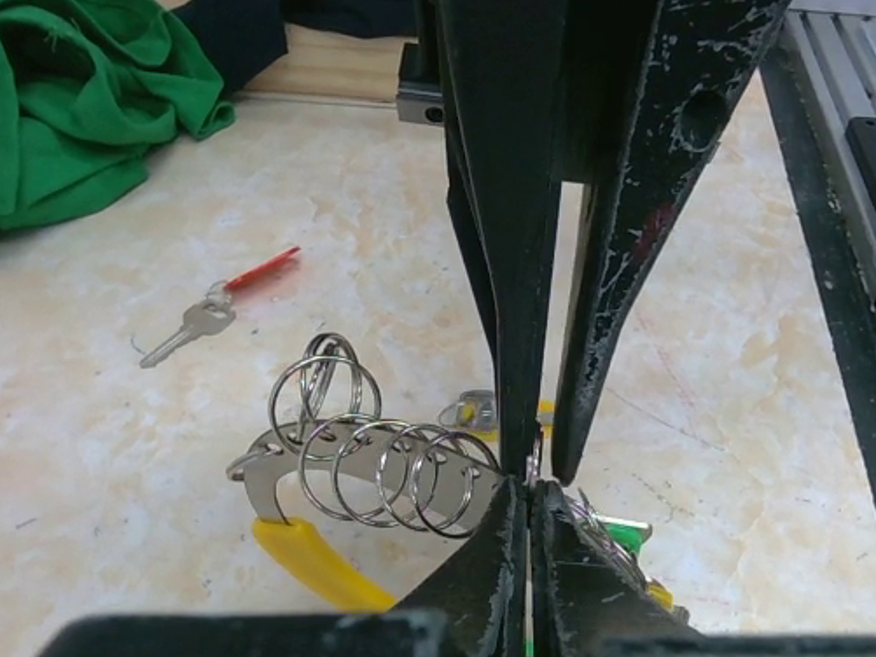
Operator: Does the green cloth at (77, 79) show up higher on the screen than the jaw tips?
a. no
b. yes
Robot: b. yes
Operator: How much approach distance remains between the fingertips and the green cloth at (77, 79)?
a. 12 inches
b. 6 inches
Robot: a. 12 inches
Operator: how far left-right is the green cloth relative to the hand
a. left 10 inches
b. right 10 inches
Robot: a. left 10 inches
